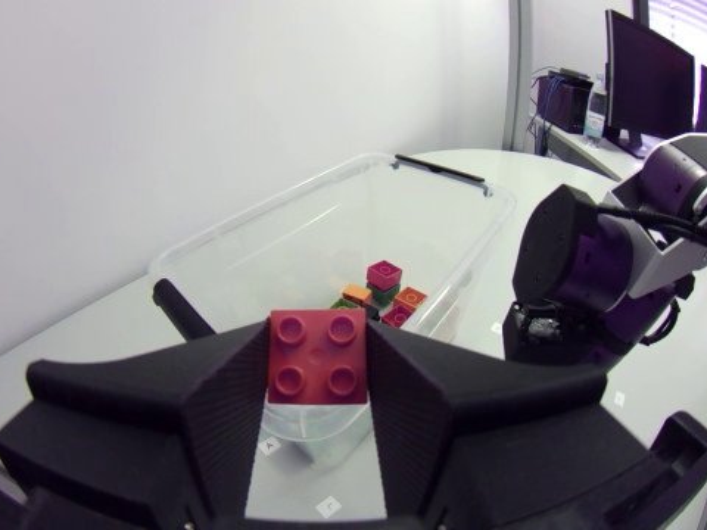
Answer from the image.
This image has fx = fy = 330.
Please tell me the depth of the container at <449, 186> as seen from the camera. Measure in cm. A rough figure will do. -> Approximately 33cm
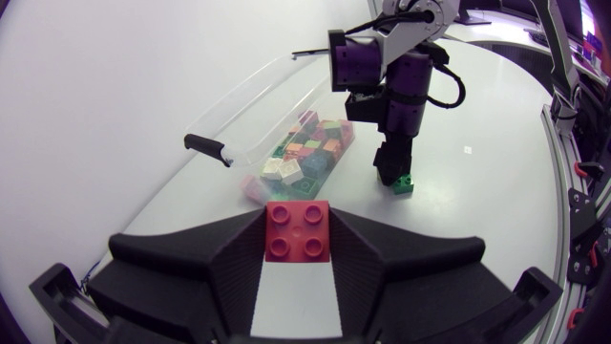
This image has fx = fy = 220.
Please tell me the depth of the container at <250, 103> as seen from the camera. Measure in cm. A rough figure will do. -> Approximately 40cm
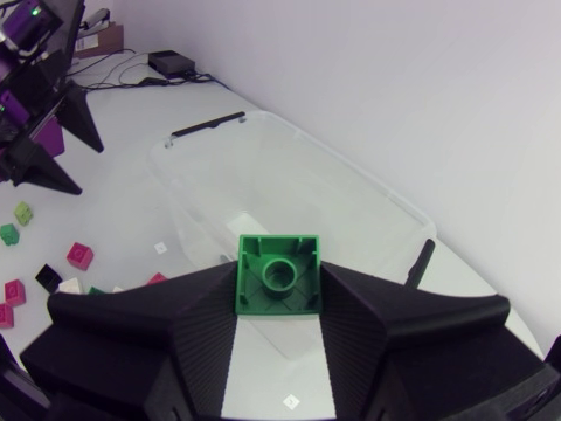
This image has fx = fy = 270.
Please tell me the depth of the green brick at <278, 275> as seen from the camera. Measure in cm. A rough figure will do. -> Approximately 10cm
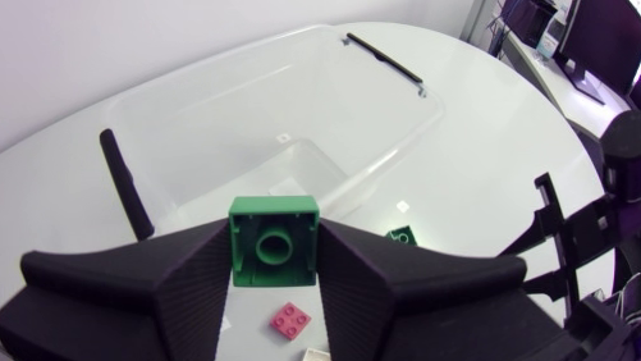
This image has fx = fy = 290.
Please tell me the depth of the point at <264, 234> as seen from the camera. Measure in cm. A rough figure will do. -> Approximately 10cm
